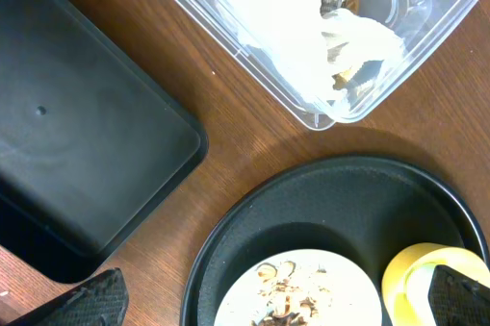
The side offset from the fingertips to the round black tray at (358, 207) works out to 8.6 cm to the right.
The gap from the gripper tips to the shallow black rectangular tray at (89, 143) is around 27.3 cm.
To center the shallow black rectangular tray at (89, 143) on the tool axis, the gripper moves 18.1 cm to the left and 3.1 cm down.
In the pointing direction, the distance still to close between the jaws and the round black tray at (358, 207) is 22.6 cm.
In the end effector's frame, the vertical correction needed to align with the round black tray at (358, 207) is 11.4 cm down.
